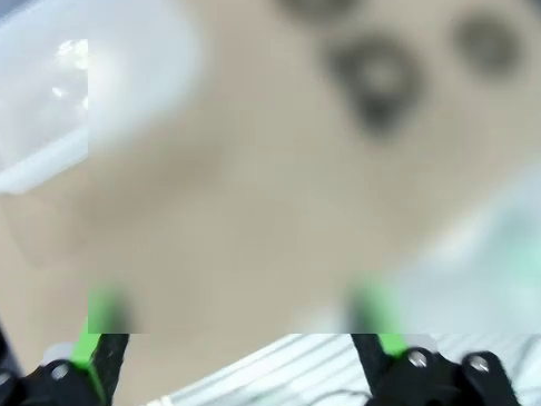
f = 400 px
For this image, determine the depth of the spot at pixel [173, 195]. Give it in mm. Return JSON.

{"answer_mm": 519}

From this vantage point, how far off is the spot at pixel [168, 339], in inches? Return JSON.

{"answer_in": 19.2}

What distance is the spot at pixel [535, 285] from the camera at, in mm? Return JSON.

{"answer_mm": 745}

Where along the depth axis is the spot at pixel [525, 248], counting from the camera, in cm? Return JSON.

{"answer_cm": 75.3}

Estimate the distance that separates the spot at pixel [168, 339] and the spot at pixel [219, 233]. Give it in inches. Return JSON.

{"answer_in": 6.1}

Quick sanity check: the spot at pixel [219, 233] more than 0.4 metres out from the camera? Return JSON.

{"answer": true}

